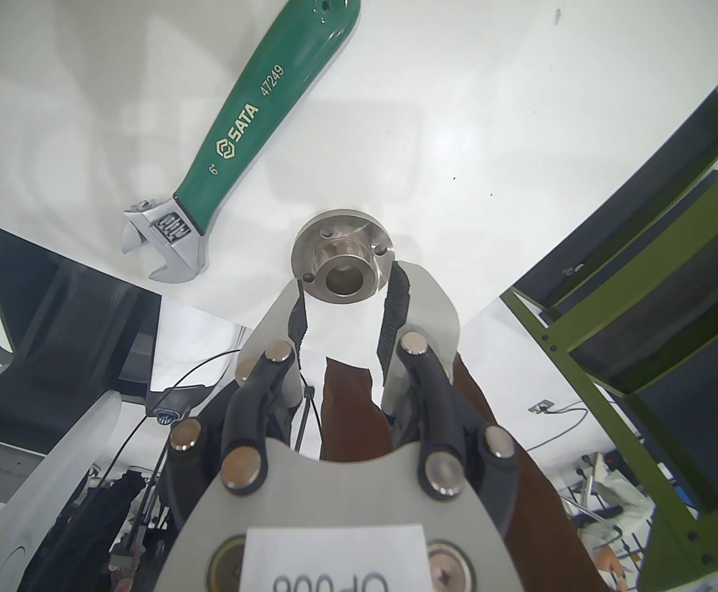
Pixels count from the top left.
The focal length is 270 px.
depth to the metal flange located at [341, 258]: 5 inches.
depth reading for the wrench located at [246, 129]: 4 inches.
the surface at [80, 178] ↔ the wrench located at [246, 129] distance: 3 inches.
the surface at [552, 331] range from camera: 19 inches.
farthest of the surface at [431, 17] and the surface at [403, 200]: The surface at [403, 200].
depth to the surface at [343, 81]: 4 inches.
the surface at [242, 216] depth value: 5 inches.
